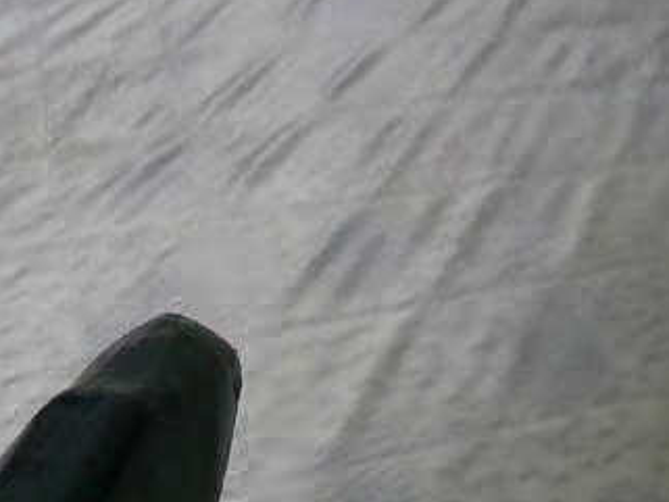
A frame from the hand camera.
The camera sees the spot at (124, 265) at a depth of 21.6 inches.
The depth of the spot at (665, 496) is 17.4 inches.
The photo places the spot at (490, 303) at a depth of 21.0 inches.
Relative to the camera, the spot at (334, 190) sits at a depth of 23.8 inches.
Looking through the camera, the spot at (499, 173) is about 24.6 inches away.
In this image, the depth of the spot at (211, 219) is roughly 22.8 inches.
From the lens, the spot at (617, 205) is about 23.9 inches away.
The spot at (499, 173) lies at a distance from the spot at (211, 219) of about 8.2 inches.
